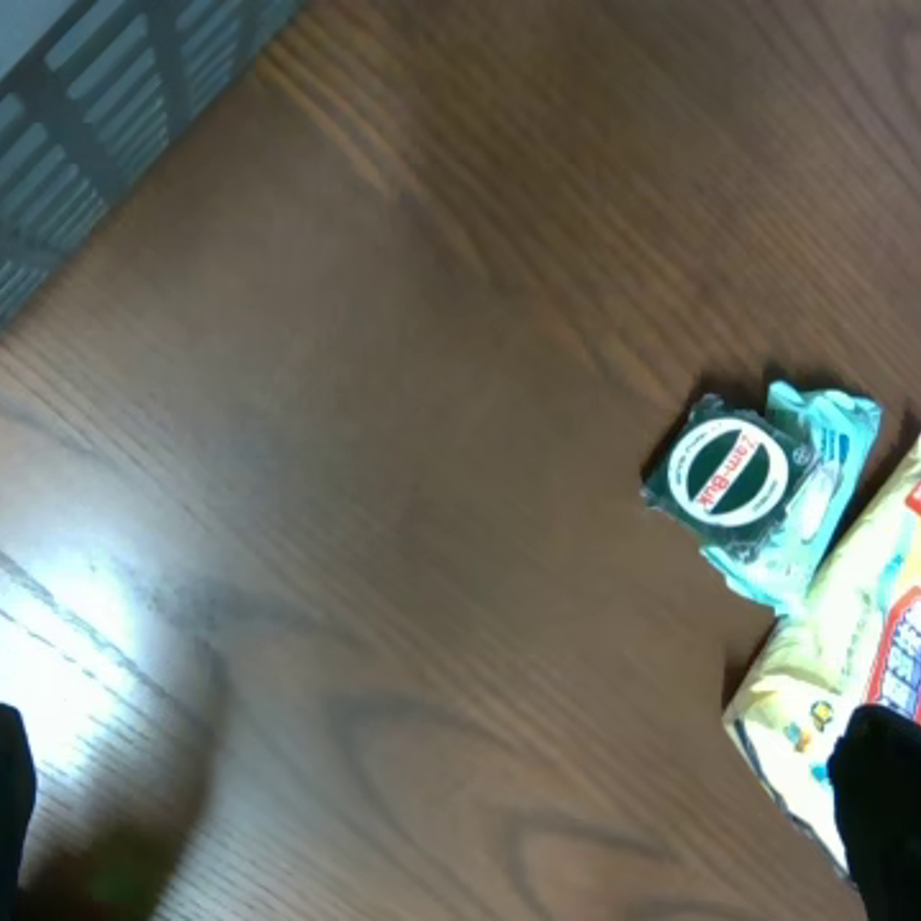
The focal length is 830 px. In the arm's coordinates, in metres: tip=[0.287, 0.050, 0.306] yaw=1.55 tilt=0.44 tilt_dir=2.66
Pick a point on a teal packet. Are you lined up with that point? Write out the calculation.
Teal packet: at (825, 418)
Going straight down, the gripper lands at: (286, 487)
Gap right in the image ≈ 0.267 m
Gap up in the image ≈ 0.038 m
Image right, in the arm's axes = (cos(yaw), sin(yaw)) = (cos(1.55), sin(1.55)) = (0.021, 1.000)
Image up, in the arm's axes = (-sin(yaw), cos(yaw)) = (-1.000, 0.021)
Move = gap right × image right + gap up × image up = 0.267 × (0.021, 1.000) + 0.038 × (-1.000, 0.021) = (-0.032, 0.268) m
Goal = tip + move = (0.287, 0.050) + (-0.032, 0.268) = (0.255, 0.318) m
Distance to move = √((-0.032)² + 0.268²) = 0.270 m
Lined up (within 0.02 m)? 0.270 ≥ 0.02, so no
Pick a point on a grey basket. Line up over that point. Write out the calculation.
Grey basket: at (37, 116)
Going straight down, the gripper lands at: (286, 487)
Gap right in the image ≈ -0.069 m
Gap up in the image ≈ 0.109 m
Image right, in the arm's axes = (cos(yaw), sin(yaw)) = (cos(1.55), sin(1.55)) = (0.021, 1.000)
Image up, in the arm's axes = (-sin(yaw), cos(yaw)) = (-1.000, 0.021)
Move = gap right × image right + gap up × image up = -0.069 × (0.021, 1.000) + 0.109 × (-1.000, 0.021) = (-0.110, -0.067) m
Goal = tip + move = (0.287, 0.050) + (-0.110, -0.067) = (0.177, -0.017) m
Distance to move = √((-0.110)² + (-0.067)²) = 0.129 m
Already lined up (within 0.02 m)? 0.129 ≥ 0.02, so no
